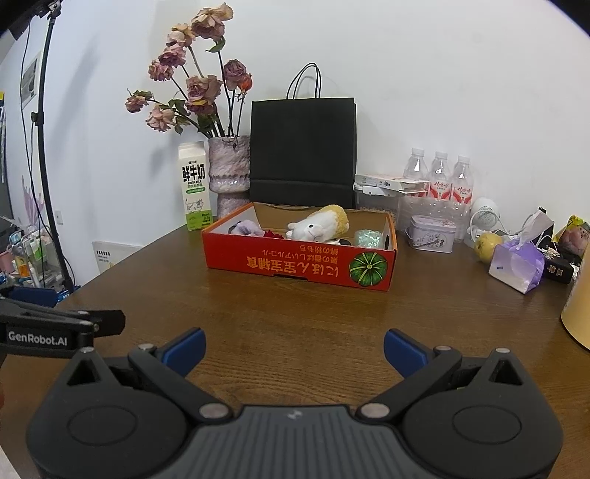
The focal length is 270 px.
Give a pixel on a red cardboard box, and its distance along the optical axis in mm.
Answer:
[299, 264], 428 mm

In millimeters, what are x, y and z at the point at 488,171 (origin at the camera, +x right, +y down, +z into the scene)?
(501, -246, 552)

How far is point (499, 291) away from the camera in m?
0.397

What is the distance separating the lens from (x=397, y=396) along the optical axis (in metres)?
0.061

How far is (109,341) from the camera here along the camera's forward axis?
29.2cm

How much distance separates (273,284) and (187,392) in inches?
14.60

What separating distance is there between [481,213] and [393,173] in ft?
0.812

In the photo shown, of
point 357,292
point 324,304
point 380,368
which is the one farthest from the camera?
point 357,292

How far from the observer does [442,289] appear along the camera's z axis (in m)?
0.412

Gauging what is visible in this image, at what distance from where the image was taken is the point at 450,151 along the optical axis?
567 millimetres

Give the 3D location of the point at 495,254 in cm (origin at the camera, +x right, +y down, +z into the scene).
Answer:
(39.0, -2.3, 43.3)

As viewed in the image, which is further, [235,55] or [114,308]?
[235,55]

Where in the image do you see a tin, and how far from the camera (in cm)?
(431, 234), 54.5 cm

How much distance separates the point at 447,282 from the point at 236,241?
373mm

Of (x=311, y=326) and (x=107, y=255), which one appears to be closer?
(x=311, y=326)

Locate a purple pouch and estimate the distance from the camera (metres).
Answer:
(518, 267), 0.390 metres

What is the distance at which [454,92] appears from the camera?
496 millimetres

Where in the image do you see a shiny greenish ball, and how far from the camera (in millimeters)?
(368, 238), 470 millimeters

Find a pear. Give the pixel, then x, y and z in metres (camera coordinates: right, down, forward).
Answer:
[487, 246], at (0.404, -0.042, 0.475)

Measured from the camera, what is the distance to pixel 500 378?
0.222 feet

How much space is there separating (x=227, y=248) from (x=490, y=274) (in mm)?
511

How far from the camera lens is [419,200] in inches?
23.64
